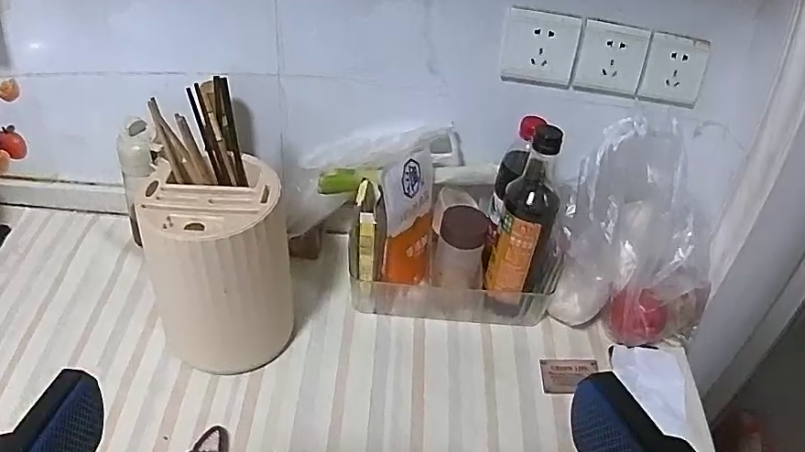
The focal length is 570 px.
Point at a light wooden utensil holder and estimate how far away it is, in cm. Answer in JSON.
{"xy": [214, 246], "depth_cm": 47.7}
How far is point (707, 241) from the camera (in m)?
0.593
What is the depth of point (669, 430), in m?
0.501
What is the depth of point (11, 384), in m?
0.553
